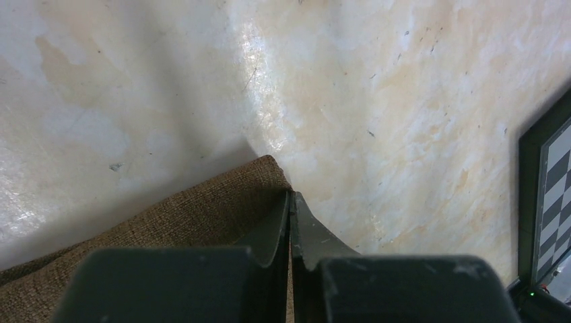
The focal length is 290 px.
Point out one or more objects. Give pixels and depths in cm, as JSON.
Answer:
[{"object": "napkin", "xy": [202, 212], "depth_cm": 12.8}]

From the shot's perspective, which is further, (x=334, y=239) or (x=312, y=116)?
(x=312, y=116)

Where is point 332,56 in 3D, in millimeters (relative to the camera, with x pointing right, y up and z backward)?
(20, 49, -137)

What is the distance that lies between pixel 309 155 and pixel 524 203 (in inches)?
11.68

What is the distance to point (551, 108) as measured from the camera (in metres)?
0.267

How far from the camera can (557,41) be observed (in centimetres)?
23.0

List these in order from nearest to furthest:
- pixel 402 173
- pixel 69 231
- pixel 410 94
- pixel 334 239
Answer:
pixel 334 239, pixel 69 231, pixel 410 94, pixel 402 173

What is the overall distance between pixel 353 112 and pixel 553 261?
1.555 ft

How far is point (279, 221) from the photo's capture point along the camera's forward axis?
0.103 meters

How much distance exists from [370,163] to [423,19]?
8.4 centimetres

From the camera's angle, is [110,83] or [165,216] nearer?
[110,83]

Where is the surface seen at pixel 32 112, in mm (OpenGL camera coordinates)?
(-82, 16, -92)

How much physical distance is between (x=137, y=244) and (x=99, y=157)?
3.9cm

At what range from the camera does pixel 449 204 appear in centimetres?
24.7

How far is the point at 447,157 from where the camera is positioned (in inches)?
8.58

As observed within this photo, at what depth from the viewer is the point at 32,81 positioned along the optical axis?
3.51 inches

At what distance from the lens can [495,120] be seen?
0.232m

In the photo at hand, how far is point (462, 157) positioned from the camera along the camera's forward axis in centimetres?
22.8
